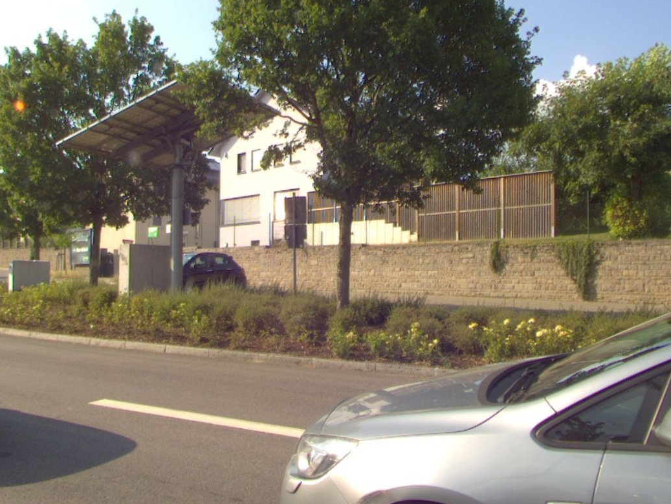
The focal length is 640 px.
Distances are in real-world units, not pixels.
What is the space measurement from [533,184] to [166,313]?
17.8 meters

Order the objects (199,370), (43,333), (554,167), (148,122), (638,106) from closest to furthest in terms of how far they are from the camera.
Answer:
(199,370) < (43,333) < (148,122) < (638,106) < (554,167)

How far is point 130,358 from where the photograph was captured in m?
9.97

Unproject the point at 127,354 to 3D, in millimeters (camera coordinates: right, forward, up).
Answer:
(-3469, 10267, -1636)

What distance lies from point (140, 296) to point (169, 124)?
160 inches

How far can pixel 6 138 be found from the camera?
1577cm

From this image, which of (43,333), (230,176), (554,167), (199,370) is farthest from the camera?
(230,176)

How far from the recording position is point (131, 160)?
1631 cm

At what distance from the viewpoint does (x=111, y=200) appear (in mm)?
18159

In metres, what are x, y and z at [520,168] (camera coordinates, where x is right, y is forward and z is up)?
(7.86, 28.22, 3.44)

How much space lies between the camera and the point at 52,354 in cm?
1026

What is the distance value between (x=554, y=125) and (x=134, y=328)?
49.9ft

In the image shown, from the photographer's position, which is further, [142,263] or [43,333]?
[142,263]

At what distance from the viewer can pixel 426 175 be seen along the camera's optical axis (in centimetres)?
1150

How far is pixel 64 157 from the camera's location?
1717 cm

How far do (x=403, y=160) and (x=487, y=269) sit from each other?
14.8 m

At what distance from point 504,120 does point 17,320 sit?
10.9 metres

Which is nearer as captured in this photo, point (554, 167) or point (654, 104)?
point (654, 104)

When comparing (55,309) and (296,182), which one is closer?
(55,309)

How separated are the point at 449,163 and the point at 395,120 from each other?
132 centimetres

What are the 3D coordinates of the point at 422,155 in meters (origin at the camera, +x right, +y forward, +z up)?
(1.49, 11.31, 1.63)

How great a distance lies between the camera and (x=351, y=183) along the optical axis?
10834 millimetres

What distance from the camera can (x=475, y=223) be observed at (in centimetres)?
2747
